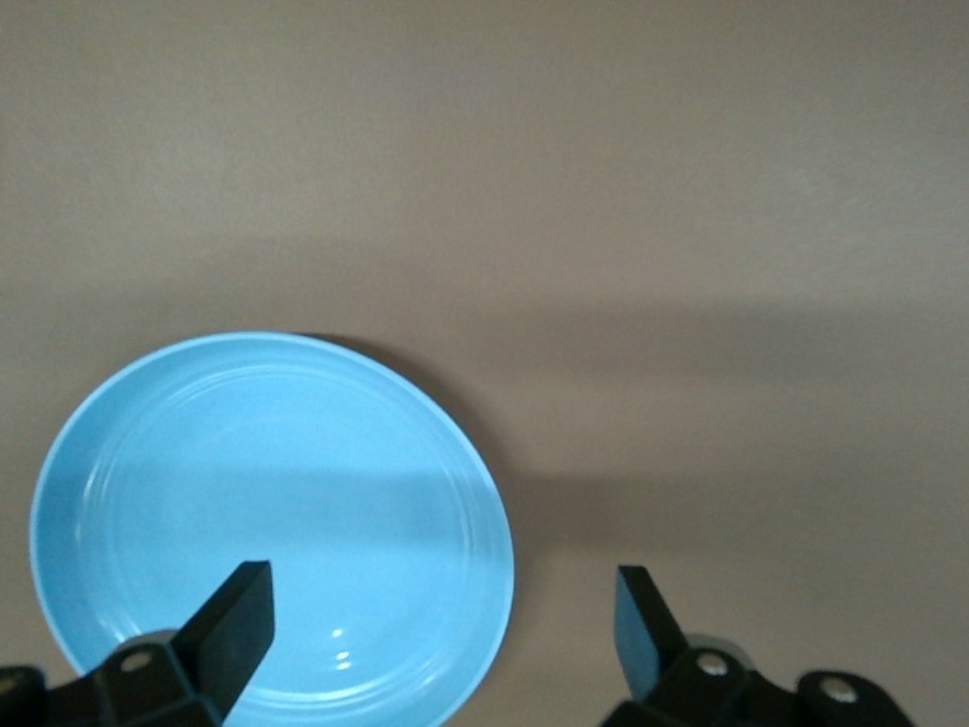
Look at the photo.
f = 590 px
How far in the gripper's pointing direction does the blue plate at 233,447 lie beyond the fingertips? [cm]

Approx. 8.8 cm.

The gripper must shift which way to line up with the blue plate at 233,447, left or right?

Going by the photo, left.

